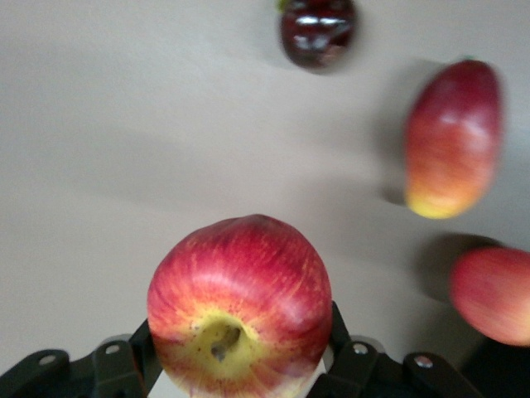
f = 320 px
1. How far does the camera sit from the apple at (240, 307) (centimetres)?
10.4 cm.
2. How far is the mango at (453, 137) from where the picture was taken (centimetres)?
22.5 cm.
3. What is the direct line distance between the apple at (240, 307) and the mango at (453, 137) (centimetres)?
20.2 cm.
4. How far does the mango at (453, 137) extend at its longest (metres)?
0.116 m.
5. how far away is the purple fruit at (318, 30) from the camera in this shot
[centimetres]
23.1 cm.
